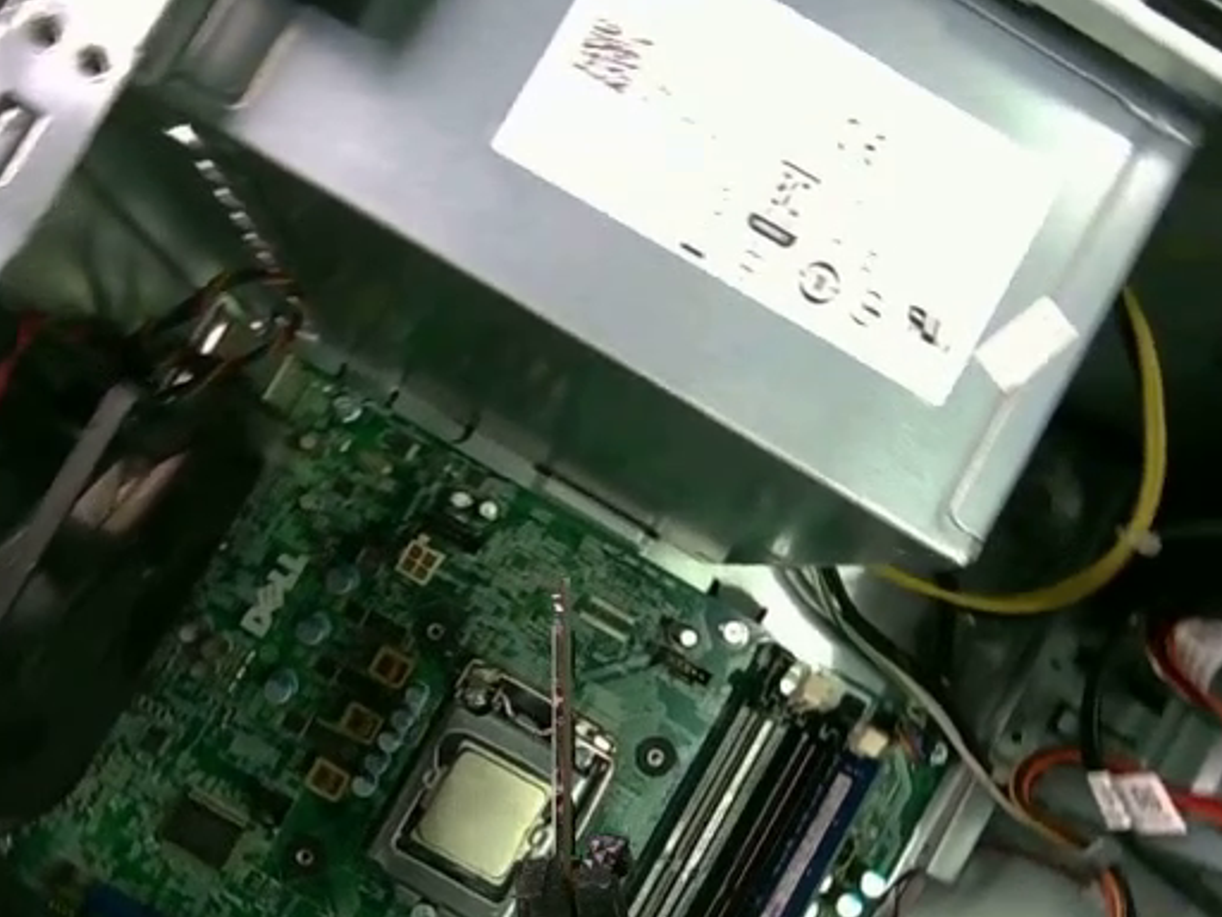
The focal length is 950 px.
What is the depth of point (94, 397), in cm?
14.2
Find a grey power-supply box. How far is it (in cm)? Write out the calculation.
Location: (705, 256)
Endpoints: (377, 20), (1064, 391)
Size in the image = √((1064 - 377)² + (391 - 20)²) = 781 px
Actual size ≈ 11.8 cm
Depth = focal length × actual size / size in the image = 950 × 11.8 / 781 = 14.4 cm
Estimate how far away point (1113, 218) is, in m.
0.145
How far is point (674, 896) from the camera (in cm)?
27.5
